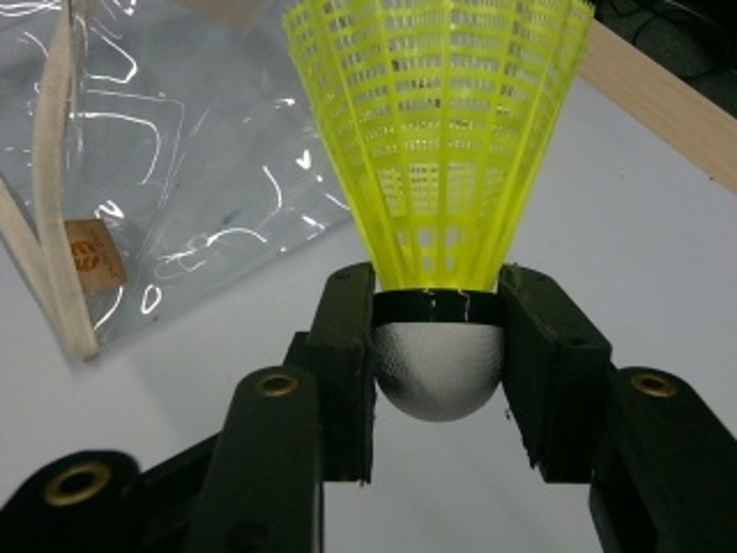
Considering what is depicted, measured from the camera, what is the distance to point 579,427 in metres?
0.072

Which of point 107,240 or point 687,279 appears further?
point 687,279

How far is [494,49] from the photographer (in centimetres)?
7.1

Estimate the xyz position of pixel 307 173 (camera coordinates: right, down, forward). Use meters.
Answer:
(-0.033, -0.057, 0.280)

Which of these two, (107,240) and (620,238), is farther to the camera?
(620,238)

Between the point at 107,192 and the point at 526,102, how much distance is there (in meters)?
0.253

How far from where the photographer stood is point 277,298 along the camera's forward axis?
243 mm

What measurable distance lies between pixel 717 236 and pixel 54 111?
1.103ft

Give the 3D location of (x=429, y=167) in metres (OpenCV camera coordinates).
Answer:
(0.009, -0.017, 0.076)

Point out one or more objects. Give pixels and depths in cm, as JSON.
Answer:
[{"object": "bag", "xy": [139, 185], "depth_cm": 27.1}]

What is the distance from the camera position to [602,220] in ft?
0.911

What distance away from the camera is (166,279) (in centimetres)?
24.4

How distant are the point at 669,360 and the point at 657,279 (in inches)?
1.82

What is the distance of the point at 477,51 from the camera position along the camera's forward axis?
7.1 cm

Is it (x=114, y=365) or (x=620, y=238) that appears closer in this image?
(x=114, y=365)

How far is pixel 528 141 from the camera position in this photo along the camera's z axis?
75 millimetres

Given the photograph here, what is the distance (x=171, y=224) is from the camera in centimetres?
26.0
